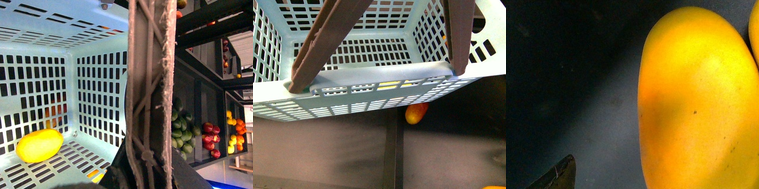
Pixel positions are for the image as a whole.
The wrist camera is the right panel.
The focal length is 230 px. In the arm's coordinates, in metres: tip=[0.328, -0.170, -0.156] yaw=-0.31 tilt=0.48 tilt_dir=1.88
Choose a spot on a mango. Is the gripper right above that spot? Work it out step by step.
Mango: at (702, 127)
Where the gripper would land: (670, 165)
Error right in the picture: about 0.014 m
Error up in the picture: about 0.020 m
Picture right, in the arm's axes = (cos(yaw), sin(yaw)) = (cos(-0.31), sin(-0.31)) = (0.952, -0.305)
Picture up, in the arm's axes = (-sin(yaw), cos(yaw)) = (0.305, 0.952)
Move = error right * picture right + error up * picture up = 0.014 * (0.952, -0.305) + 0.020 * (0.305, 0.952) = (0.019, 0.015) m
Goal = tip + move = (0.328, -0.170) + (0.019, 0.015) = (0.347, -0.155) m
Length of the move = sqrt(0.019^2 + 0.015^2) = 0.024 m
Lined up (within 0.02 m)? 0.024 >= 0.02, so no
